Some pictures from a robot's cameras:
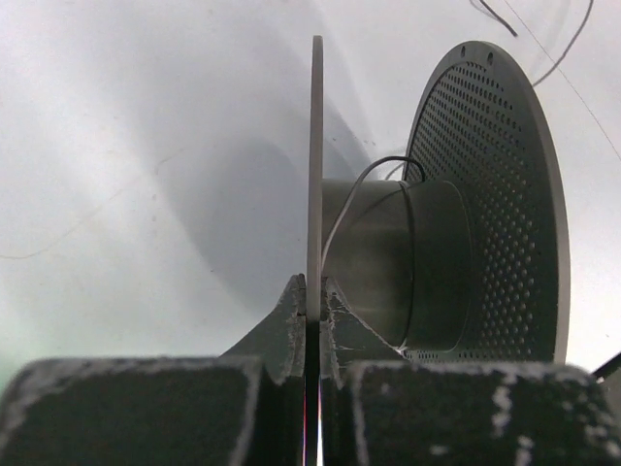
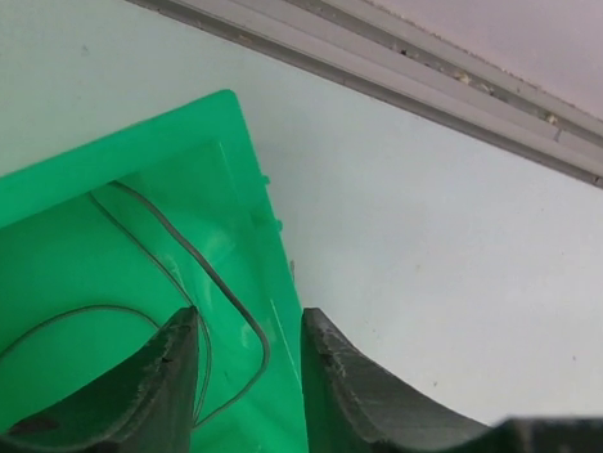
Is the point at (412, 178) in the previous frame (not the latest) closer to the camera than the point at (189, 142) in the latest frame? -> No.
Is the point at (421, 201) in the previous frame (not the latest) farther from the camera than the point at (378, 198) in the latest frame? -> No.
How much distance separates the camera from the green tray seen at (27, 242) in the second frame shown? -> 0.191 meters.
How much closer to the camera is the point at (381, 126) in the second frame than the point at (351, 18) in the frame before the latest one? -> 0.044 meters.
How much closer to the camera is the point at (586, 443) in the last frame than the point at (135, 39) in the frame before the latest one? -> 0.288 meters.
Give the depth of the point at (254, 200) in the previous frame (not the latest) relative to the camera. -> 0.315 meters.
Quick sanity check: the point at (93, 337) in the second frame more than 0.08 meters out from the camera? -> Yes.
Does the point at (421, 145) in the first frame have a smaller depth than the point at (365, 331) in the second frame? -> Yes.
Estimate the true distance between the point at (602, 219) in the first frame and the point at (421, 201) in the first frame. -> 0.235 meters.
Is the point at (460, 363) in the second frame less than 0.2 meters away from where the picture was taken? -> No.
